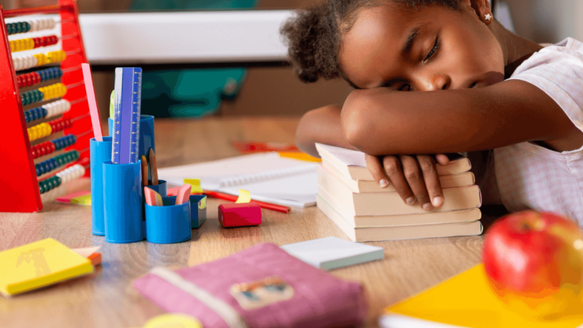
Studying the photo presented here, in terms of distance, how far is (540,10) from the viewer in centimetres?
196

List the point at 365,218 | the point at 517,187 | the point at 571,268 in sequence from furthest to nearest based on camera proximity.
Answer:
the point at 517,187 → the point at 365,218 → the point at 571,268

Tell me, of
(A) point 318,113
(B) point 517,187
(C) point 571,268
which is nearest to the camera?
(C) point 571,268

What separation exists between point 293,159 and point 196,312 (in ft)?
2.24

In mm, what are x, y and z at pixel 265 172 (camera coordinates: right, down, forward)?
(-38, 13, 1012)

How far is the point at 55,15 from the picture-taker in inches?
49.3

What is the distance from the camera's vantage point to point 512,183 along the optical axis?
32.2 inches

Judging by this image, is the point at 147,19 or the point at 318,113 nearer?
the point at 318,113

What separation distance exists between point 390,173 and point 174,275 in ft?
0.87

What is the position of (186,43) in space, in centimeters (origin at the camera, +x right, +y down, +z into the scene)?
(-19, -22, 125)

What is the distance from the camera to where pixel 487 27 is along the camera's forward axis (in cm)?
87

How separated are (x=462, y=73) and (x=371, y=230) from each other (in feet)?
0.77

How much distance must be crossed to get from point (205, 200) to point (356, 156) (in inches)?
7.1

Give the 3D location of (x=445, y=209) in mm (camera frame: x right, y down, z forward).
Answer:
(157, 46, 681)

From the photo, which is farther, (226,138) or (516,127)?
(226,138)

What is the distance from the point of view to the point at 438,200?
2.18ft

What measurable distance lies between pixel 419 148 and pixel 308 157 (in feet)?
1.53

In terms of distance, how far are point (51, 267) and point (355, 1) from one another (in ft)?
1.58

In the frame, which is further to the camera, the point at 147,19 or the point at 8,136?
the point at 147,19

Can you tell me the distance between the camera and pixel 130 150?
696 millimetres

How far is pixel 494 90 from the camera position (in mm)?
694

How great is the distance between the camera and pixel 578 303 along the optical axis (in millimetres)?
462

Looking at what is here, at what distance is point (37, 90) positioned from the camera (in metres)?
0.97
